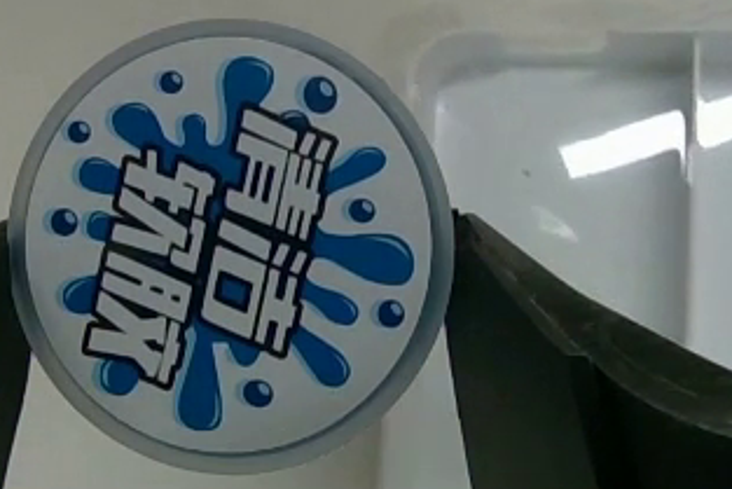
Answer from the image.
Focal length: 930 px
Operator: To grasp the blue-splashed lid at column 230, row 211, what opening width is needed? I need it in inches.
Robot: 2.5 inches.
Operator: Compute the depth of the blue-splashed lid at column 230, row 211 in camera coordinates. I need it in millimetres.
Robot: 129 millimetres.
